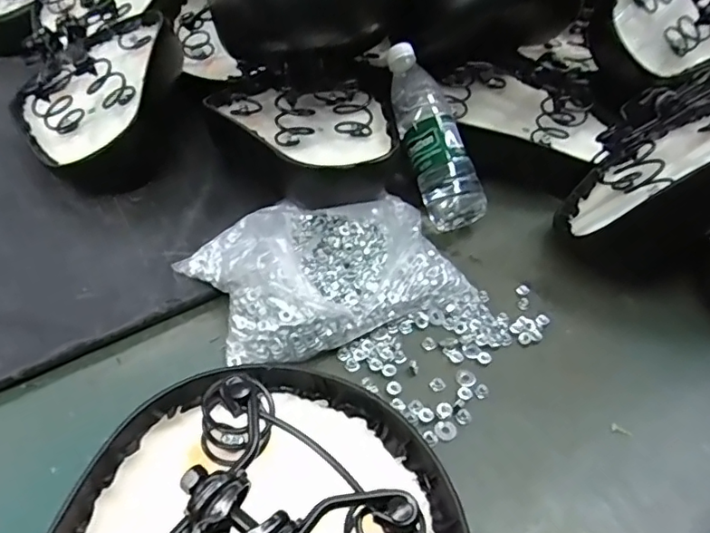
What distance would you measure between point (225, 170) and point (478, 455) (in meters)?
0.43

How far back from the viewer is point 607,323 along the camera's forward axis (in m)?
0.55

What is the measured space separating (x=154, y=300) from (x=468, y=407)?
301 mm

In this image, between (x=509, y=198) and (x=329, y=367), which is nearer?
(x=329, y=367)

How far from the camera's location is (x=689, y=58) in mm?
740

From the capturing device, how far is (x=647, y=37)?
0.73m

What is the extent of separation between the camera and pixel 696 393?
47.4 cm

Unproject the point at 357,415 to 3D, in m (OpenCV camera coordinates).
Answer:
(0.002, 0.105, 0.387)

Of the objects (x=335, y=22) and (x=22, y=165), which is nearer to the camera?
(x=335, y=22)

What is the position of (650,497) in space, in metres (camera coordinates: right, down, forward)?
(0.220, 0.172, 0.411)

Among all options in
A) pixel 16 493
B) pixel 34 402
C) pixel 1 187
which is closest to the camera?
pixel 16 493

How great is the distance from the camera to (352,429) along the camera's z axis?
0.38 meters

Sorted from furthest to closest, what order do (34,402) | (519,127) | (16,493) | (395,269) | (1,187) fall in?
1. (519,127)
2. (1,187)
3. (395,269)
4. (34,402)
5. (16,493)

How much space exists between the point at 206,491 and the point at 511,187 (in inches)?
21.63

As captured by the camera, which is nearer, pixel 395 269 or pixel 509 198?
pixel 395 269

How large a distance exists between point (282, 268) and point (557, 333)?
26.4cm

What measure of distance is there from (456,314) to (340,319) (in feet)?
0.41

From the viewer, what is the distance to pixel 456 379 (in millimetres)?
483

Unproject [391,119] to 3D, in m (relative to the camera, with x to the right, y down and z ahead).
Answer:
(0.042, -0.168, 0.628)

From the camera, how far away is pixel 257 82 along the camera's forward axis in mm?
667

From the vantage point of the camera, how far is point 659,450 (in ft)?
1.44

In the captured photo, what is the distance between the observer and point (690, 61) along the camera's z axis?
29.07 inches

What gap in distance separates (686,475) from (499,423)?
14.4 cm
